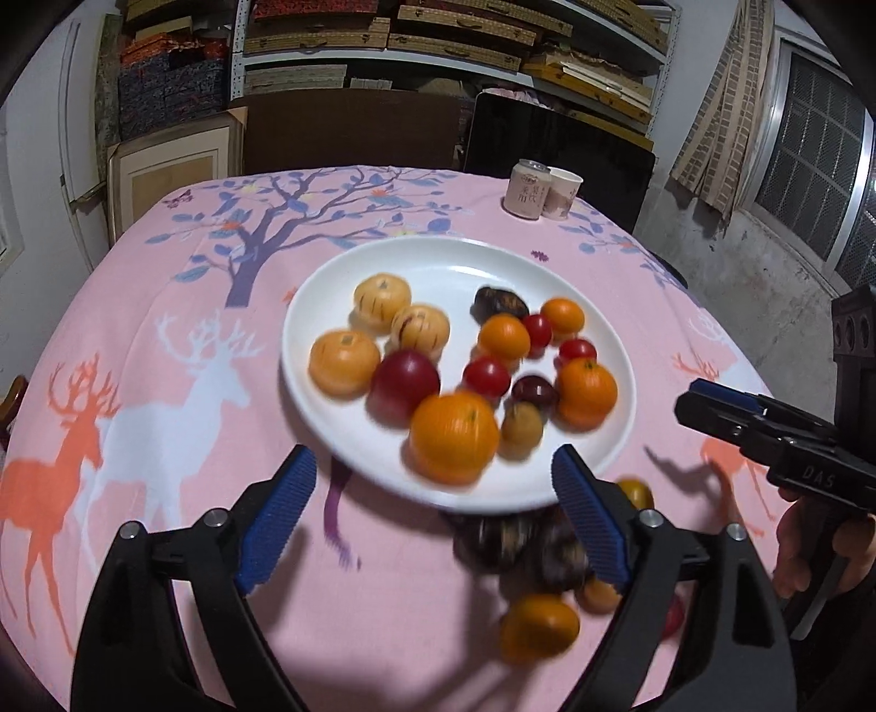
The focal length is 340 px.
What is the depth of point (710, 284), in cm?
114.9
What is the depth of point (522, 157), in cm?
115.2
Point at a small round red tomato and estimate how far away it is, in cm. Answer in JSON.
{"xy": [485, 377], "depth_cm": 20.3}
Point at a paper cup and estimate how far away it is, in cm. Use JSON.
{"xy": [564, 181], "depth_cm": 46.7}
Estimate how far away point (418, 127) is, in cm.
107.3
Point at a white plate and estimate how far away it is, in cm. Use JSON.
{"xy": [445, 270], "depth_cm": 31.1}
